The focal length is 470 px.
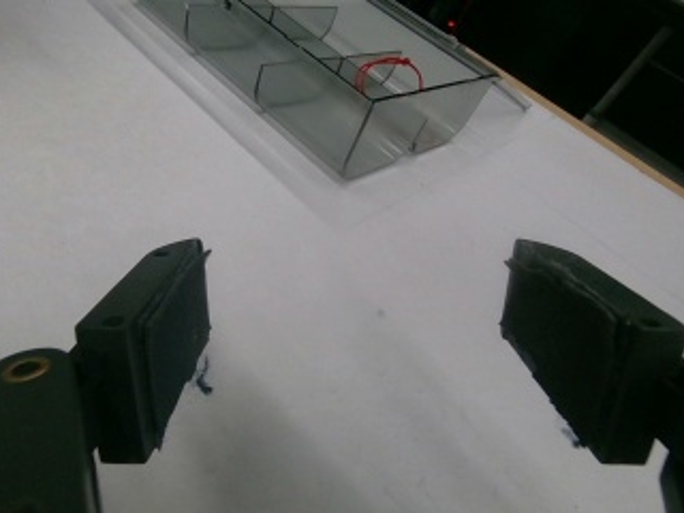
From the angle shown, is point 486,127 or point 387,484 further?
point 486,127

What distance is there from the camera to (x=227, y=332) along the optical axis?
142 mm

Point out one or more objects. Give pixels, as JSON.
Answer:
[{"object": "box", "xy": [338, 73]}]

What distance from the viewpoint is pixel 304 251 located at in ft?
0.58

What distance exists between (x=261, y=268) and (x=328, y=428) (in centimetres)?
6.0

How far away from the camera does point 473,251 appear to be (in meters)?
0.22

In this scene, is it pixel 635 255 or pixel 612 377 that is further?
pixel 635 255

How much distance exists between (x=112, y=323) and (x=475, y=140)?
28.1 centimetres

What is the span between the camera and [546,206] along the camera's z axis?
276 millimetres

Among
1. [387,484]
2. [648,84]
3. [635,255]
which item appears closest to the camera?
[387,484]

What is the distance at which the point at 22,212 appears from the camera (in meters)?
0.14

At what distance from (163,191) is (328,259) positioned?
2.65 inches

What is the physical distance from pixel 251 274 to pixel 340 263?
0.04 metres

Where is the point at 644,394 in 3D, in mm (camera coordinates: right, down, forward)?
(45, 21, 71)

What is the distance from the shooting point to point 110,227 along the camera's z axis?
0.15 meters

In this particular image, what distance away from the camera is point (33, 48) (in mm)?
203

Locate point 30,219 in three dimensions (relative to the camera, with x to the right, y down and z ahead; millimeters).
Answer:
(-99, -12, 142)

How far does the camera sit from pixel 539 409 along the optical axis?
6.58 inches
